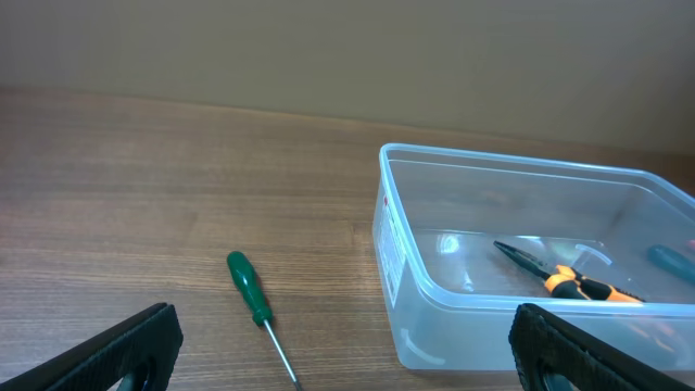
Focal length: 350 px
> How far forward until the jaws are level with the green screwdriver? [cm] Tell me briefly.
Approximately 15.8 centimeters.
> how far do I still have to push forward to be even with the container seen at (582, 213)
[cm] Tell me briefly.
It's 28.1 centimeters.
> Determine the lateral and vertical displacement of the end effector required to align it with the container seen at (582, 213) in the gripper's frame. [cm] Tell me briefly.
Shift 26.7 centimeters right and 12.1 centimeters down.
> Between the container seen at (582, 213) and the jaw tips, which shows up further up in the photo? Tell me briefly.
The container seen at (582, 213) is further up in the photo.
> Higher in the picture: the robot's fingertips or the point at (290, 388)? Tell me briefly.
In the picture, the robot's fingertips appear higher than the point at (290, 388).
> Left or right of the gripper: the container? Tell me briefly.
Right, no doubt.
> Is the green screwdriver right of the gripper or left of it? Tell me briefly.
Easy: left.
